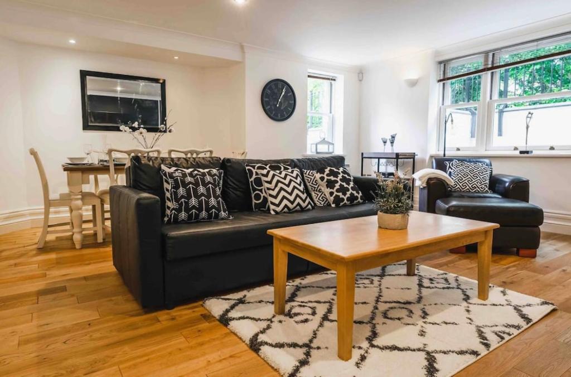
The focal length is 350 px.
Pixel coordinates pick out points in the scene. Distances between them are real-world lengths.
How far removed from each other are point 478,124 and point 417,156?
0.90 meters

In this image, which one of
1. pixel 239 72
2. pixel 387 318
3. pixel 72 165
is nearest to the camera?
pixel 387 318

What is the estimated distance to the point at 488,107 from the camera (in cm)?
459

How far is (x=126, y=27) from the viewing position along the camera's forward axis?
13.2ft

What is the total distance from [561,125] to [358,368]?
13.3 ft

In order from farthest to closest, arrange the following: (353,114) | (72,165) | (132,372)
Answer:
(353,114) → (72,165) → (132,372)

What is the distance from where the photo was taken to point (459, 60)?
4.86 metres

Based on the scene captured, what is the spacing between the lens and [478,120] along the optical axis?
4711 millimetres

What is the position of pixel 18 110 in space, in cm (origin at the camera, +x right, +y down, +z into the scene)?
(-313, -92, 414)

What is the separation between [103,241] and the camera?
3641 mm

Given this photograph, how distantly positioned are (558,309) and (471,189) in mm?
1949

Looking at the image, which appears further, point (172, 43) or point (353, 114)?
point (353, 114)

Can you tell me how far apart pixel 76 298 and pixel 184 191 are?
932 mm

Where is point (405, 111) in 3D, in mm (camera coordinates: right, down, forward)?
(1834, -1170, 5395)

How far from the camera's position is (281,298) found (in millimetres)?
1938

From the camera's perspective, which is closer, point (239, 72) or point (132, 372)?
point (132, 372)

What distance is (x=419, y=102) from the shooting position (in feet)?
17.0

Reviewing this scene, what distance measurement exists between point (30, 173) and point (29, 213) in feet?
1.59

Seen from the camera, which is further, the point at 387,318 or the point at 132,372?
the point at 387,318

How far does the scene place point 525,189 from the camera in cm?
342

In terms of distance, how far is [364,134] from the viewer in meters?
6.10

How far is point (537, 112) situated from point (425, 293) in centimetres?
324

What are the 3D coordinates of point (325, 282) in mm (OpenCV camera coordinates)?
(278, 647, 2434)
